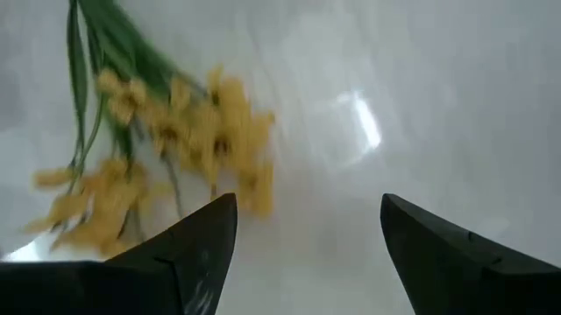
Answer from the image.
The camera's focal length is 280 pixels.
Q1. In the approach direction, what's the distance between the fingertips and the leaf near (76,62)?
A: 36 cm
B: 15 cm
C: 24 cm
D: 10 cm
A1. D

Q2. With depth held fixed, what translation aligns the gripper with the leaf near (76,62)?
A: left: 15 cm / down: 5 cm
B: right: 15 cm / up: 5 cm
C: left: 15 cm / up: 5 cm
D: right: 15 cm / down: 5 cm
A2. C

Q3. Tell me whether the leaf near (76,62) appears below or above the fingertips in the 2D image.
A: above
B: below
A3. A

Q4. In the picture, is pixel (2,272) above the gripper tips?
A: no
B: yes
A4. A

